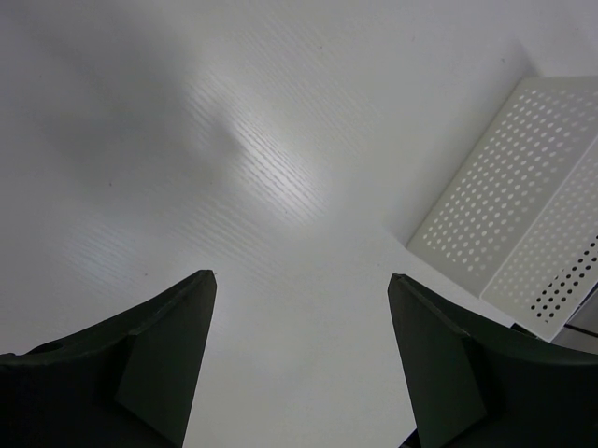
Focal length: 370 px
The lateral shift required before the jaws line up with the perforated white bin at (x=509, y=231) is 164 mm to the right.
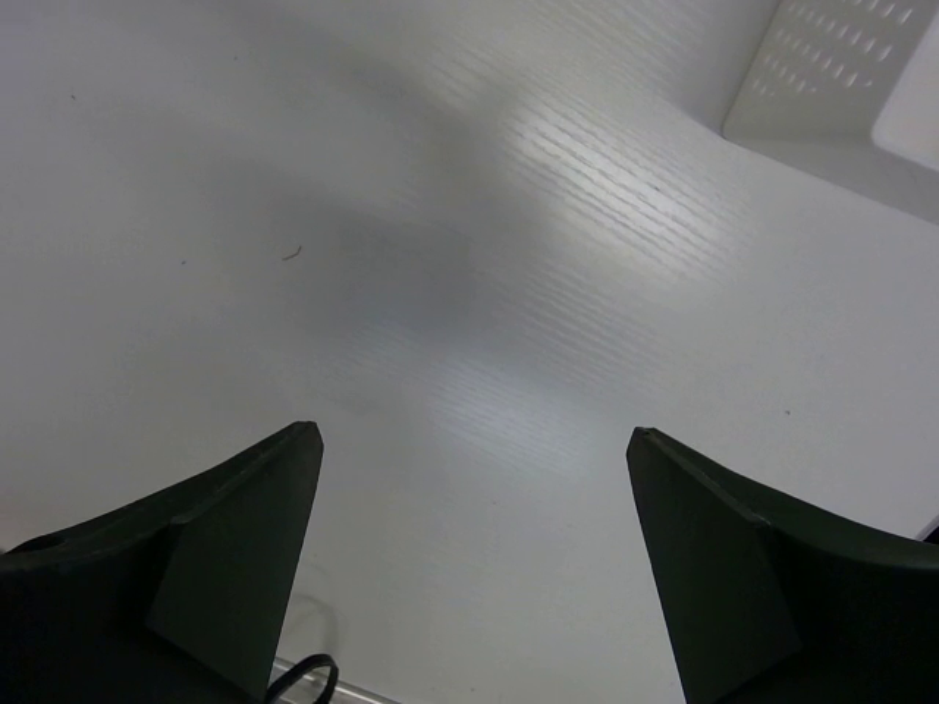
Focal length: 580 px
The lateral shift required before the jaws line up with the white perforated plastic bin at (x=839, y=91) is 107 mm to the right.
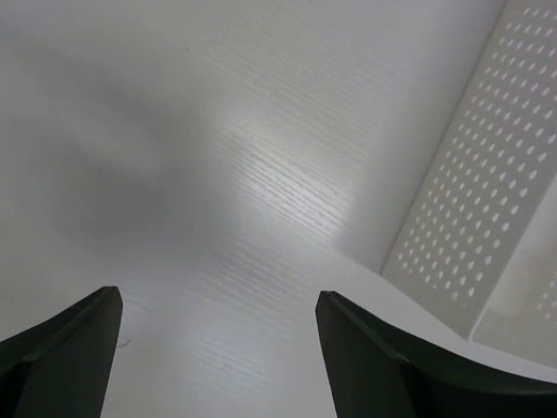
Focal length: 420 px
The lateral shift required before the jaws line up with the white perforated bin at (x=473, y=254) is 136 mm to the right.
